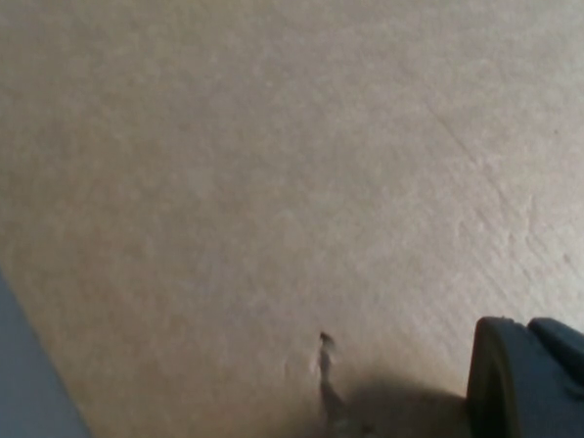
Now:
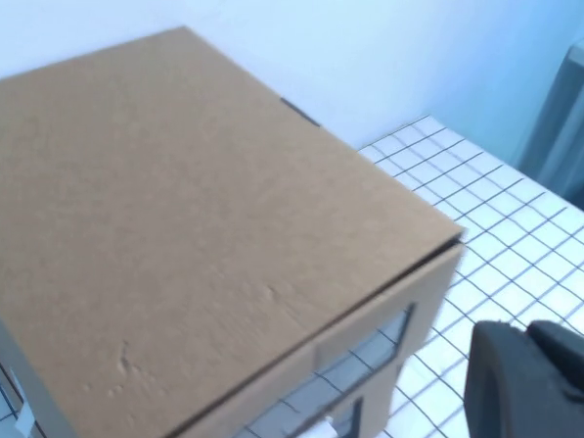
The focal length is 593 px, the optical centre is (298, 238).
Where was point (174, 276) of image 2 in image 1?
[397, 174]
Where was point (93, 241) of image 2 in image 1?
[198, 28]
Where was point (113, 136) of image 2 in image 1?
out of view
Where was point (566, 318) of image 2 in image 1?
out of view
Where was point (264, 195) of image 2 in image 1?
[529, 32]
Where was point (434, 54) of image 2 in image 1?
out of view
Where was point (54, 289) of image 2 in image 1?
[103, 135]
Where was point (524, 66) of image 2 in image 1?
out of view
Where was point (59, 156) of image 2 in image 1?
out of view
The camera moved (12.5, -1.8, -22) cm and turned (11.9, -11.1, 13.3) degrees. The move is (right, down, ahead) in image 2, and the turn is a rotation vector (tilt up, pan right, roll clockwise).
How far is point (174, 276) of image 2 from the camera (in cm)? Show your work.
In image 1: (397, 174)
Lens distortion: small
With the camera's turn undone = (397, 174) rotated by (-11.9, 11.1, -13.3) degrees = (515, 261)
Shift in x = 515 - 174 = 341 px
Pixels from centre = 515 - 298 = 217 px
Depth = (focal length * move right - pixels from centre * move ahead) / shift = (593 * 12.5 - 217 * (-22)) / 341 = (7412.5 - (-4774)) / 341 = 12186.5 / 341 = 35.7 cm
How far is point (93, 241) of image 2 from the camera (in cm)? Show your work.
In image 1: (198, 28)
Lens distortion: small
With the camera's turn undone = (198, 28) rotated by (-11.9, 11.1, -13.3) degrees = (286, 174)
Shift in x = 286 - 93 = 193 px
Pixels from centre = 286 - 298 = -12 px
Depth = (focal length * move right - pixels from centre * move ahead) / shift = (593 * 12.5 - (-12) * (-22)) / 193 = (7412.5 - 264) / 193 = 7148.5 / 193 = 37.0 cm
